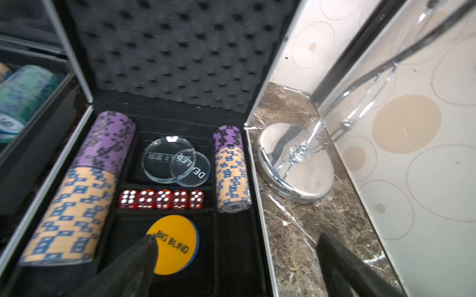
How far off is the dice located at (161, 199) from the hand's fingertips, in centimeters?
It measures 11.5 cm.
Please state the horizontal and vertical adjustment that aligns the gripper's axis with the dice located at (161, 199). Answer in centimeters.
You'd move 8.1 cm left and 3.8 cm down.
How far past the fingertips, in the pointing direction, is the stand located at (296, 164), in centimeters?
16.7 cm along the approach axis.
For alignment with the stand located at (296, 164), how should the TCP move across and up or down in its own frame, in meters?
It's 0.095 m right and 0.055 m down.
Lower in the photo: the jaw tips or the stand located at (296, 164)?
In the photo, the jaw tips appear lower than the stand located at (296, 164).
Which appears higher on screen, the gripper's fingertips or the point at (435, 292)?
In the 2D image, the gripper's fingertips appear higher than the point at (435, 292).
